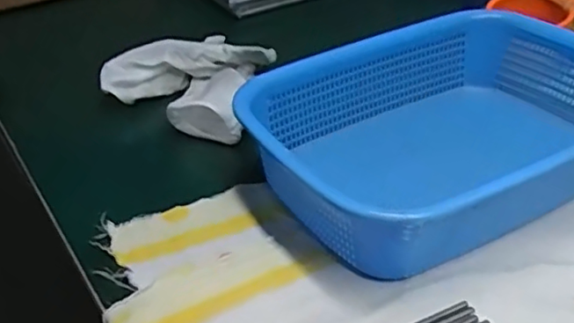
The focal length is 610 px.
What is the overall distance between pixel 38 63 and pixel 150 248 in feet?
1.649

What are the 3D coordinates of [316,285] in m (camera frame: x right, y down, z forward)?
(0.019, 0.080, 0.392)

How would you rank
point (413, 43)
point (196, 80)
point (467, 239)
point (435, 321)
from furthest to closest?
point (196, 80), point (413, 43), point (467, 239), point (435, 321)

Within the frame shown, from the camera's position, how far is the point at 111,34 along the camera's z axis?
0.848 meters

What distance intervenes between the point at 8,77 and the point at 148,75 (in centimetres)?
32.3

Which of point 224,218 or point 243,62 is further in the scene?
point 243,62

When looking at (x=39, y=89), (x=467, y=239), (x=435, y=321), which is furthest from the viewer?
(x=39, y=89)

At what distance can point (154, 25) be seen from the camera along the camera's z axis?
0.839m

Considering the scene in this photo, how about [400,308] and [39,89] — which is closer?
[400,308]

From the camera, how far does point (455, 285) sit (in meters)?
0.386

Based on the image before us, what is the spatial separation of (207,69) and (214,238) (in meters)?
0.216

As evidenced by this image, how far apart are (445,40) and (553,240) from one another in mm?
216

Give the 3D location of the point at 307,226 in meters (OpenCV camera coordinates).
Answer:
(0.014, 0.047, 0.435)

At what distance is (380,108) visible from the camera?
541 mm

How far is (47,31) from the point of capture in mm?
830

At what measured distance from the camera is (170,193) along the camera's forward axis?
588 millimetres

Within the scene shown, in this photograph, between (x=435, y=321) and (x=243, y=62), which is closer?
(x=435, y=321)

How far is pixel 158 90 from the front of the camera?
586 millimetres

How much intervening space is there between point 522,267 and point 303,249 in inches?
5.62

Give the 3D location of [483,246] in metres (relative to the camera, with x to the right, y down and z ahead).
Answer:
(0.131, 0.057, 0.410)

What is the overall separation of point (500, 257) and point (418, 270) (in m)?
0.057

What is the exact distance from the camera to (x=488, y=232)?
0.408m

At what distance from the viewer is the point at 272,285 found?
393 mm
